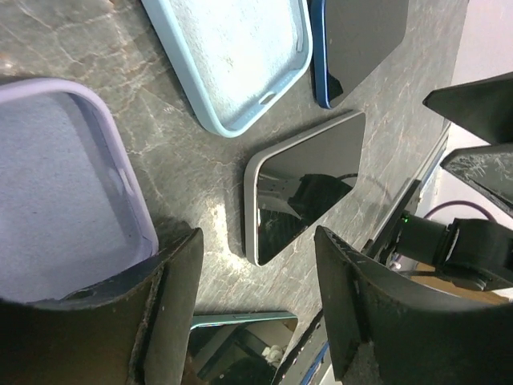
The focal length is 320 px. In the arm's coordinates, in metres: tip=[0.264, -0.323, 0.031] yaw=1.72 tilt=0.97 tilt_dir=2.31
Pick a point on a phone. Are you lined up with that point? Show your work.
Phone: at (296, 180)
Spot straight below the gripper: (222, 218)
Error right in the image ≈ 0.056 m
Error up in the image ≈ 0.008 m
Image right, in the arm's axes = (cos(yaw), sin(yaw)) = (cos(1.72), sin(1.72)) = (-0.149, 0.989)
Image up, in the arm's axes = (-sin(yaw), cos(yaw)) = (-0.989, -0.149)
Move = error right × image right + error up × image up = 0.056 × (-0.149, 0.989) + 0.008 × (-0.989, -0.149) = (-0.016, 0.054) m
New position = tip + move = (0.264, -0.323) + (-0.016, 0.054) = (0.248, -0.269) m
Length of the move = √((-0.016)² + 0.054²) = 0.056 m
Lined up (within 0.02 m)? 0.056 ≥ 0.02, so no
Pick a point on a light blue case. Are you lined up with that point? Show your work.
Light blue case: at (237, 54)
Spot straight below the gripper: (222, 218)
Error right in the image ≈ 0.009 m
Error up in the image ≈ 0.079 m
Image right, in the arm's axes = (cos(yaw), sin(yaw)) = (cos(1.72), sin(1.72)) = (-0.149, 0.989)
Image up, in the arm's axes = (-sin(yaw), cos(yaw)) = (-0.989, -0.149)
Move = error right × image right + error up × image up = 0.009 × (-0.149, 0.989) + 0.079 × (-0.989, -0.149) = (-0.079, -0.003) m
New position = tip + move = (0.264, -0.323) + (-0.079, -0.003) = (0.185, -0.326) m
Length of the move = √((-0.079)² + (-0.003)²) = 0.079 m
Lined up (within 0.02 m)? 0.079 ≥ 0.02, so no
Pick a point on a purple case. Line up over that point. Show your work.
Purple case: at (75, 220)
Spot straight below the gripper: (222, 218)
Error right in the image ≈ -0.067 m
Error up in the image ≈ 0.026 m
Image right, in the arm's axes = (cos(yaw), sin(yaw)) = (cos(1.72), sin(1.72)) = (-0.149, 0.989)
Image up, in the arm's axes = (-sin(yaw), cos(yaw)) = (-0.989, -0.149)
Move = error right × image right + error up × image up = -0.067 × (-0.149, 0.989) + 0.026 × (-0.989, -0.149) = (-0.016, -0.070) m
New position = tip + move = (0.264, -0.323) + (-0.016, -0.070) = (0.248, -0.393) m
Length of the move = √((-0.016)² + (-0.070)²) = 0.072 m
Lined up before the move (within 0.02 m)? 0.072 ≥ 0.02, so no
